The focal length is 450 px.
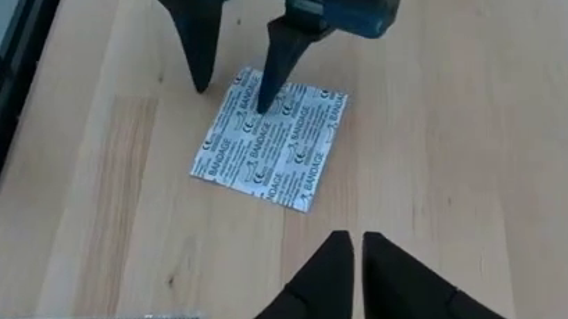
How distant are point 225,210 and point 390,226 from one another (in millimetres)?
105

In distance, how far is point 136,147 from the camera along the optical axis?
310mm

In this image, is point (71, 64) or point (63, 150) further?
point (71, 64)

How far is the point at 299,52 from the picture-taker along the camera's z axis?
283 mm

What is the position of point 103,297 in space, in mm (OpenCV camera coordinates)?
(-105, 81, 268)

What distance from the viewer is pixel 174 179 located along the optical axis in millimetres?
299

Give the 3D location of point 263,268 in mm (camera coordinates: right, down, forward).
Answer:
(-12, 66, 271)

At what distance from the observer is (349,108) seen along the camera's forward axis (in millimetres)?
316

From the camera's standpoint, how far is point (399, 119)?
311 millimetres

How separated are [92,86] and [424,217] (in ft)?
0.81

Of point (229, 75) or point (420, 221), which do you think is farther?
point (229, 75)

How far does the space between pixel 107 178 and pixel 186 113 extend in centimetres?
6.7

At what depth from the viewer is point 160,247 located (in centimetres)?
27.9

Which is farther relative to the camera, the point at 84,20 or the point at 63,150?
the point at 84,20

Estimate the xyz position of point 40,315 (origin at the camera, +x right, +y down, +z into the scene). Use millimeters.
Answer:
(-139, 90, 265)

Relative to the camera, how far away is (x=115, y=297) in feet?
0.88

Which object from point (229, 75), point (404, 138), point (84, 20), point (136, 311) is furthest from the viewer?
point (84, 20)

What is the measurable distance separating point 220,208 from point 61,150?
116mm

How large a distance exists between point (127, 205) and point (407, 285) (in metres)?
0.25

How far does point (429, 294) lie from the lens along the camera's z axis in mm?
71

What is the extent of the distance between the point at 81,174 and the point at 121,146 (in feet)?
0.10

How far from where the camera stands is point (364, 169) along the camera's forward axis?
0.30m

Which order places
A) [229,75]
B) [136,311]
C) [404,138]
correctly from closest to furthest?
[136,311]
[404,138]
[229,75]
